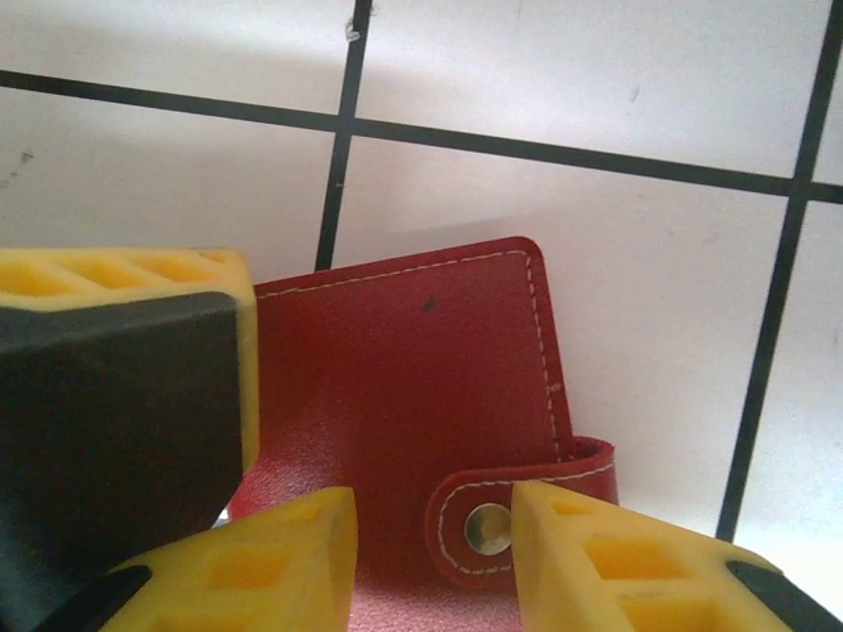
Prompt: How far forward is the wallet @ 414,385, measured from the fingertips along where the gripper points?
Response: Roughly 19 millimetres.

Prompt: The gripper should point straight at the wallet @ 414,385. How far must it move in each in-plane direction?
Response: 3 millimetres to the left; 15 millimetres up.

